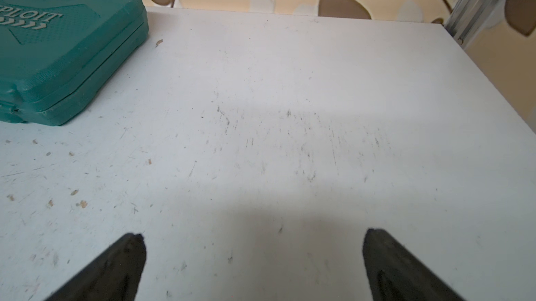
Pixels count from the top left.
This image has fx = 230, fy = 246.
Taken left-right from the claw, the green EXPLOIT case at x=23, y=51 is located 22.3 cm to the left.
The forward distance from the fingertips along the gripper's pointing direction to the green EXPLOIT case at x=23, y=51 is 16.4 cm.
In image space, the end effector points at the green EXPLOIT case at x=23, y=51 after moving up.
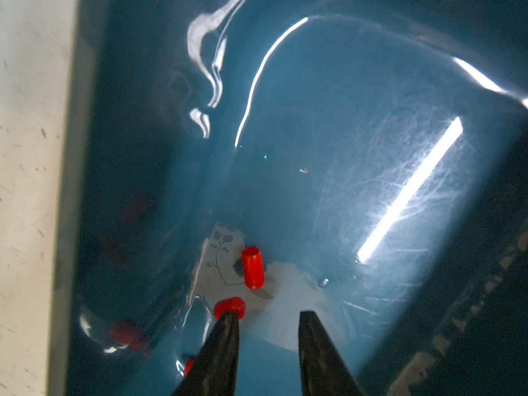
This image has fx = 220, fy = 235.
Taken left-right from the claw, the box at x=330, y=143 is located 2.8 cm to the right.
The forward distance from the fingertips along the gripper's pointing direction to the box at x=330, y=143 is 3.6 cm.
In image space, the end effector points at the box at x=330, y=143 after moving up.
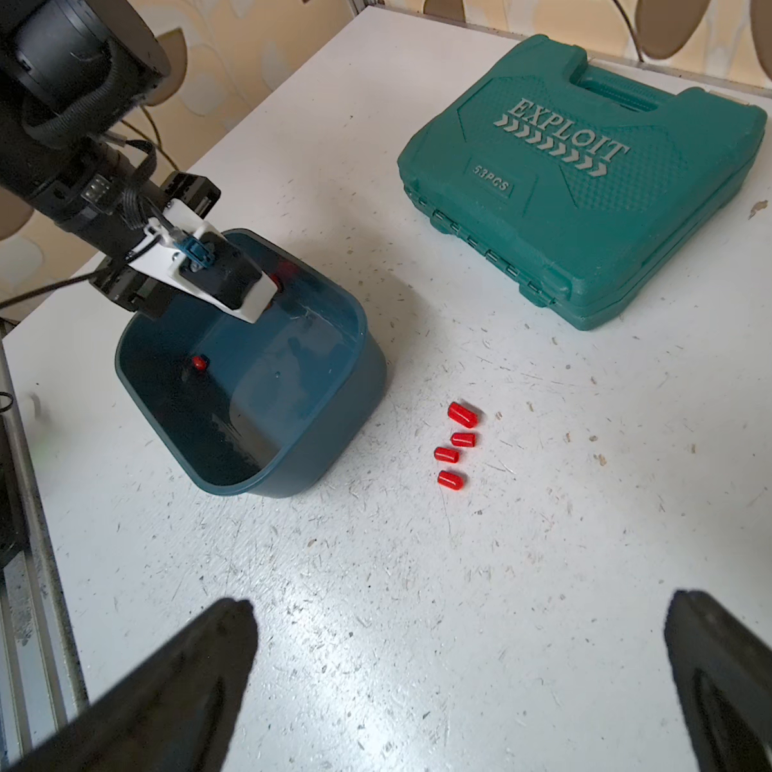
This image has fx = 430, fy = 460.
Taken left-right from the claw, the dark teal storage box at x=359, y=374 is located 6.8 cm to the left.
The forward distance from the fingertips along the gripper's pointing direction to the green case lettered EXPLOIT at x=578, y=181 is 28.5 cm.
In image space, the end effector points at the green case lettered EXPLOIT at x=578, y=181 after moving up.
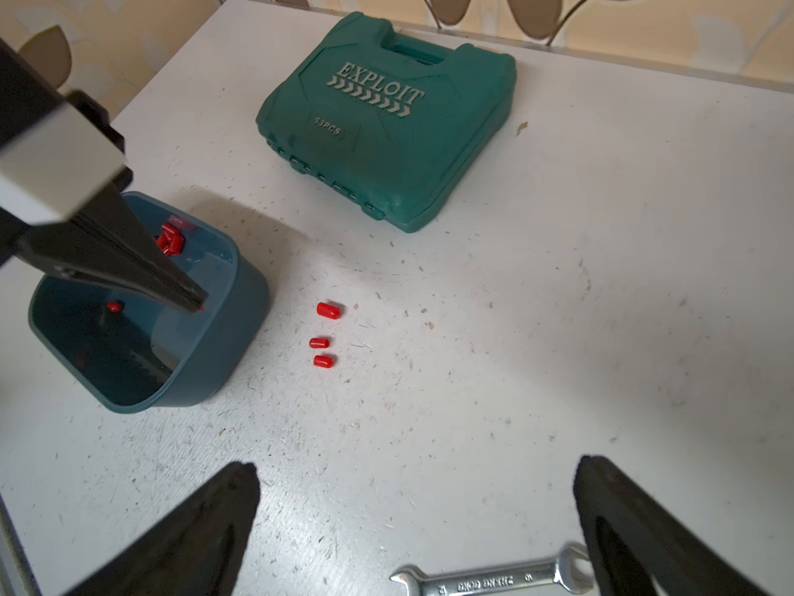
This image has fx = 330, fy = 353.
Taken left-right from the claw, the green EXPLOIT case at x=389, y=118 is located 2.2 cm to the left.
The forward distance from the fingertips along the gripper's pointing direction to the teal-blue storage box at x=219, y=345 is 18.5 cm.
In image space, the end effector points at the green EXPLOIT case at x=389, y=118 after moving up.
